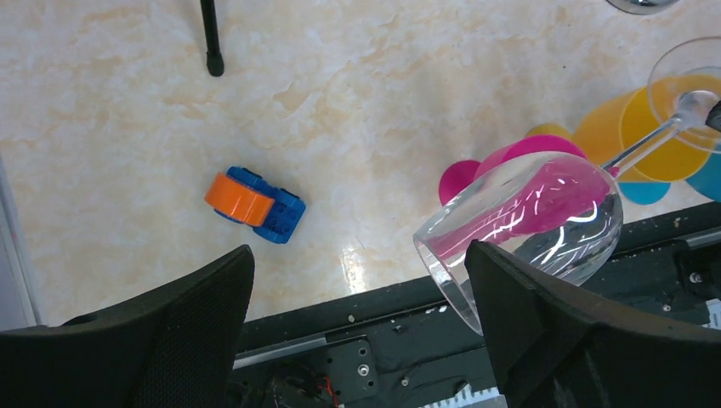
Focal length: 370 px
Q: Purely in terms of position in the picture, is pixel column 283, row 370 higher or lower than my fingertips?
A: lower
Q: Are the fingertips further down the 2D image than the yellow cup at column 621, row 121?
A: yes
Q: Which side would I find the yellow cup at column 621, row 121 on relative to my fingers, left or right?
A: right
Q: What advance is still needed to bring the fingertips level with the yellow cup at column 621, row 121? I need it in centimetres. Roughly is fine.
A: 15
